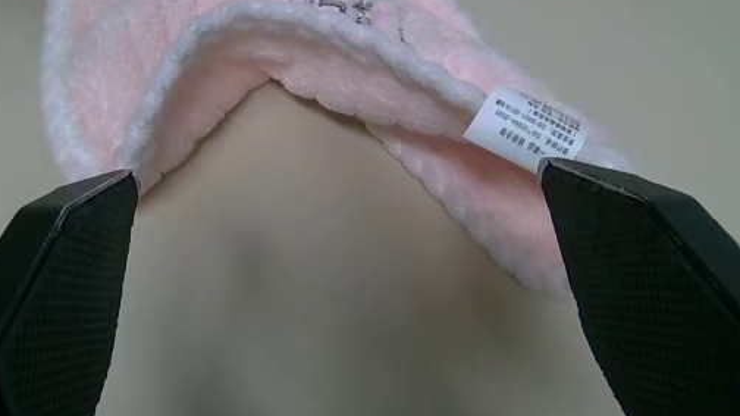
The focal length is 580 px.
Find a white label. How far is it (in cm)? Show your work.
Position in the image: (526, 124)
Endpoints: (480, 108), (576, 156)
Apparent size = √((576 - 480)² + (156 - 108)²) = 107 px
Actual size ≈ 2.5 cm
Distance = focal length × actual size / apparent size = 580 × 2.5 / 107 = 13.6 cm
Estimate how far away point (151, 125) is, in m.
0.159
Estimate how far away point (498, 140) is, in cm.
14.2
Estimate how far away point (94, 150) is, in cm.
16.0
